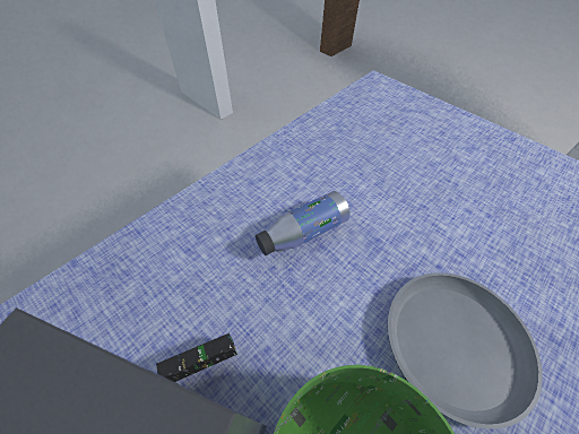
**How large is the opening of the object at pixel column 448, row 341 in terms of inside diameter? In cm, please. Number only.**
14.8

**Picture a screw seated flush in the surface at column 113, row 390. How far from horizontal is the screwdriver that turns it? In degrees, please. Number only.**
90

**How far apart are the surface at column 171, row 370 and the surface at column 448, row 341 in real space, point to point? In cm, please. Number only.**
29.3

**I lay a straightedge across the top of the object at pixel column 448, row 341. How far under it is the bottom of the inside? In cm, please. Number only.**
1.5

